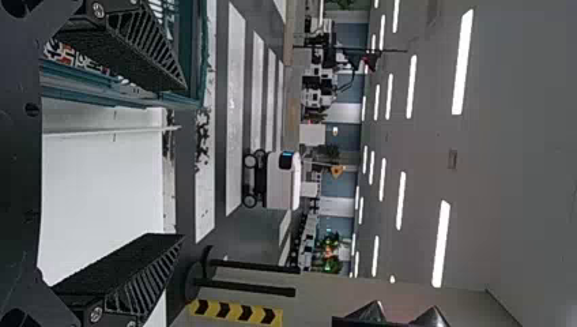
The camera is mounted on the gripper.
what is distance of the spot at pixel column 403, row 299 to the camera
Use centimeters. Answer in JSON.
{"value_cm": 267.2}
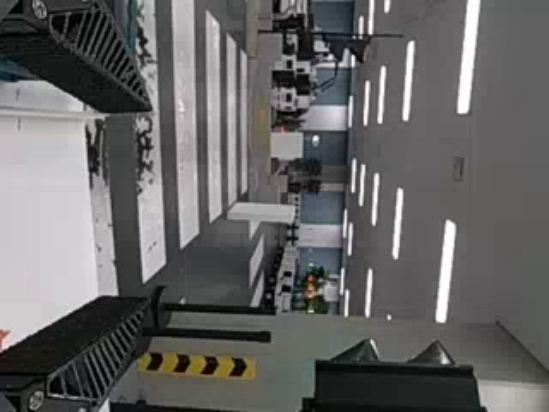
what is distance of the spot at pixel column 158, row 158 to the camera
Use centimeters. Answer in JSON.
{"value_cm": 273.8}
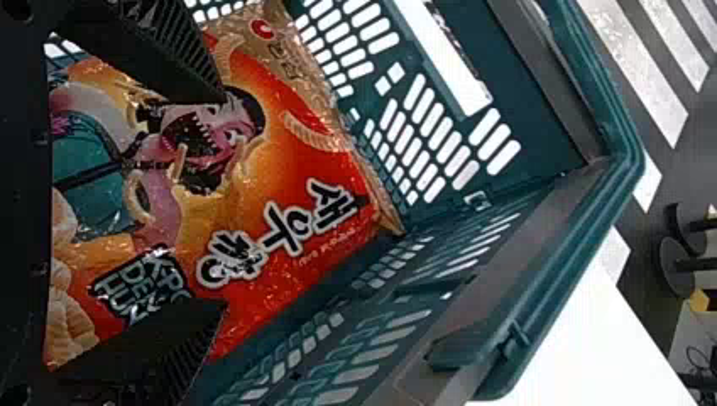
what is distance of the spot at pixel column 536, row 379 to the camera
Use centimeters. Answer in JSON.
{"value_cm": 30.5}
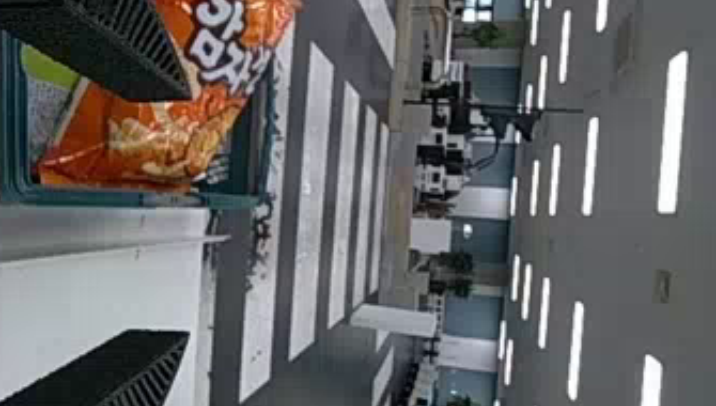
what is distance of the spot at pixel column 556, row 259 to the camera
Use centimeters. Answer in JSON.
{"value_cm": 769.2}
